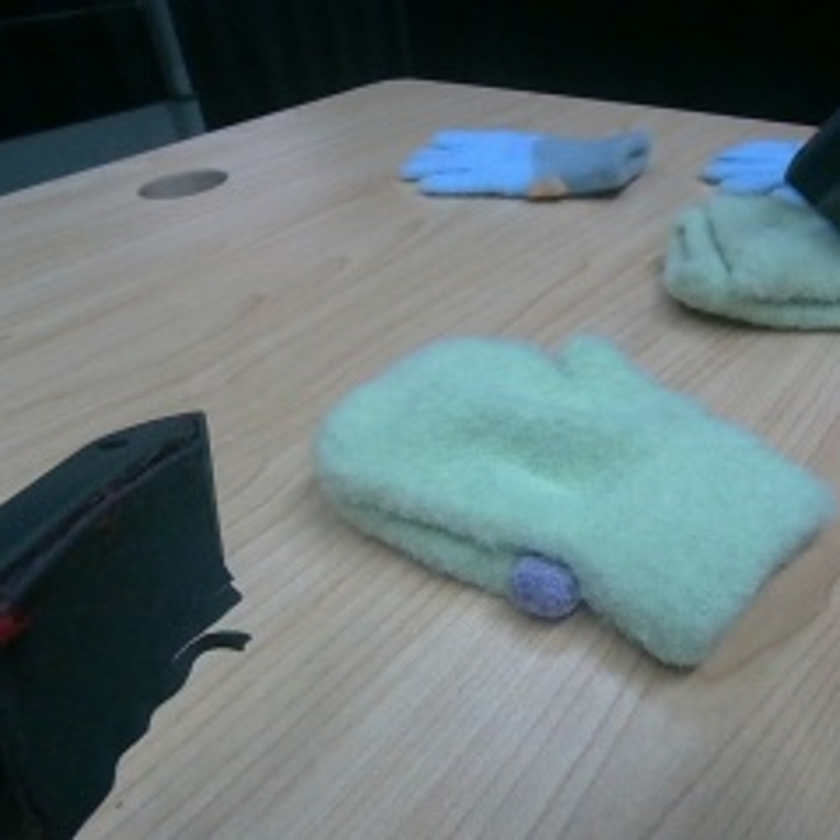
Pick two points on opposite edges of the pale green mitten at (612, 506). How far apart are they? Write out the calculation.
Real size ≈ 10.2 cm
Edge pixels: (380, 379), (757, 586)
Size in pixels = √((757 - 380)² + (586 - 379)²) = 430 px
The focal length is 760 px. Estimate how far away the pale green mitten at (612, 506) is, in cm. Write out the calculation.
Distance from the camera = focal length · real size / size in pixels = 760 · 10.2 / 430 = 18.0 cm
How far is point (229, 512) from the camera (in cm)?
19.7
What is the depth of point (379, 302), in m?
0.292
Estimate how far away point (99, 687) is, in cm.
7.0
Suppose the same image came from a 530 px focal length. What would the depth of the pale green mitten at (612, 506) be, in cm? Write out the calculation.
Distance from the camera = focal length · real size / size in pixels = 530 · 10.2 / 430 = 12.6 cm
